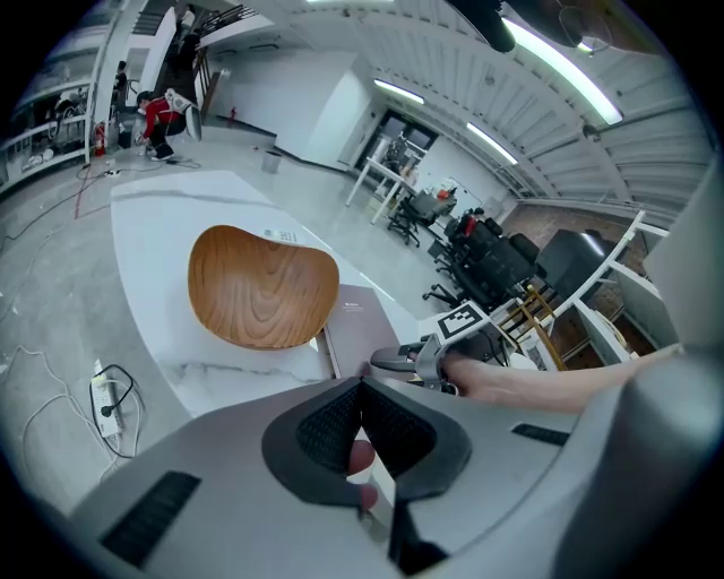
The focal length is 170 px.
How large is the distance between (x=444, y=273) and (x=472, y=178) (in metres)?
3.468

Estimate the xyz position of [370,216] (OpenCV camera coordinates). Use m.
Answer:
(0.152, -1.259, 2.601)

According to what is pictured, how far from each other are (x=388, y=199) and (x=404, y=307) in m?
1.554

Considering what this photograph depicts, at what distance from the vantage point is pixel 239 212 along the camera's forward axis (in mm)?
392

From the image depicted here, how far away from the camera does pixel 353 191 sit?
2268 millimetres

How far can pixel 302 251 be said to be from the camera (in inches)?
11.89

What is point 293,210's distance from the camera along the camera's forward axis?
5.069 ft

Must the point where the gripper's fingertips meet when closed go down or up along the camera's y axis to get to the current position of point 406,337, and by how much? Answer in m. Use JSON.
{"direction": "down", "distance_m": 0.059}

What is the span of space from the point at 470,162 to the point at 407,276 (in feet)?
14.723

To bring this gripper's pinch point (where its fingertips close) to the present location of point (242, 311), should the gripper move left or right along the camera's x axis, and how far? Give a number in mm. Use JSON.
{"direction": "left", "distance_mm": 185}

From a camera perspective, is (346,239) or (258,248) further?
(346,239)

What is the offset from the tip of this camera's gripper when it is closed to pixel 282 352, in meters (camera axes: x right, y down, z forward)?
(-0.130, 0.036, 0.137)

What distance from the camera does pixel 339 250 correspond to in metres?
1.475

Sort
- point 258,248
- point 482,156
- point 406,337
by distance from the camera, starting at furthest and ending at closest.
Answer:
point 482,156 > point 406,337 > point 258,248

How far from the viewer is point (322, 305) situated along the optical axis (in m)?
0.277

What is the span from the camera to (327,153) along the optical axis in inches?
137.63

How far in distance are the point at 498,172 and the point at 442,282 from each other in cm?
396.1

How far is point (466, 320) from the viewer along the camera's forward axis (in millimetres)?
198

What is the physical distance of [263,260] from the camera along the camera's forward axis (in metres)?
0.268

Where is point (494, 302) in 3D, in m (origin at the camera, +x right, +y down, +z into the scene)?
(1.136, 0.062, 1.244)

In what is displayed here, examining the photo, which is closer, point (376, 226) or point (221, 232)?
point (221, 232)

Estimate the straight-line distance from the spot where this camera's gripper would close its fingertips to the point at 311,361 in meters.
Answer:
0.185

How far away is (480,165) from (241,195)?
5650mm

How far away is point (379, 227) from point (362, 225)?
39.4 cm

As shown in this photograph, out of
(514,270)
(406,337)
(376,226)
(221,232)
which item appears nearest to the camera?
(221,232)

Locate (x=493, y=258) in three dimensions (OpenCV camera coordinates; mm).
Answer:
(1357, -377, 1483)

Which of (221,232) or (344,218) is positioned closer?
(221,232)
